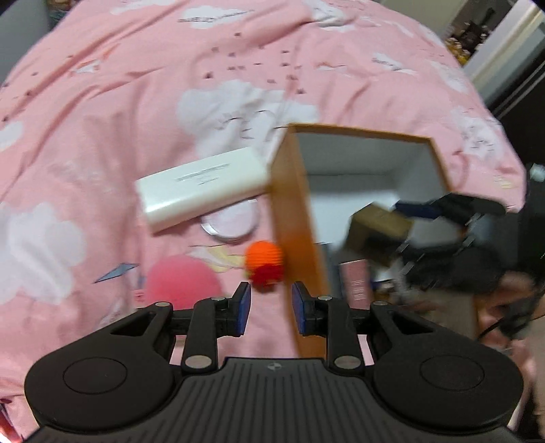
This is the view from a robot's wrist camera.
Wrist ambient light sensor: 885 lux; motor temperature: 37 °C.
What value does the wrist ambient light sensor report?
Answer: The wrist ambient light sensor reports 885 lux.
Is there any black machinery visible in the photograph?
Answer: Yes, black mechanical parts are visible in the photograph.
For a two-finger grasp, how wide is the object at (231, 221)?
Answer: 4.5 cm
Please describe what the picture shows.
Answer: The picture shows black gripper parts above a pink patterned fabric on which lie a long white object, a rounded pink item, a small orange and red item, and an open box containing several things.
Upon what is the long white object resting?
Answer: The long white object is resting on a pink patterned fabric.
